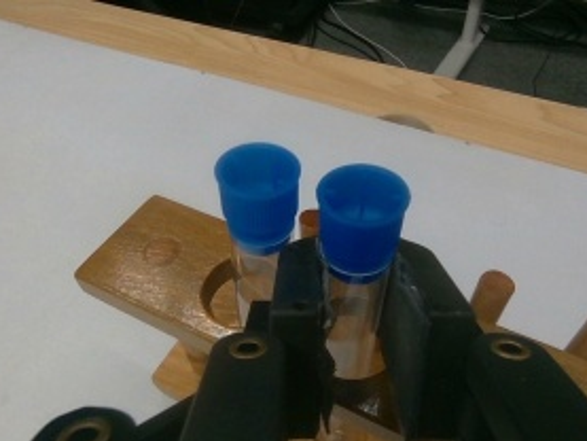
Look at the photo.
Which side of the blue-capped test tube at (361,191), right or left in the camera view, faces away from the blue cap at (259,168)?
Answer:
right
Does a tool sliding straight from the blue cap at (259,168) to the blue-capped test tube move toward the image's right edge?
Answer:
yes
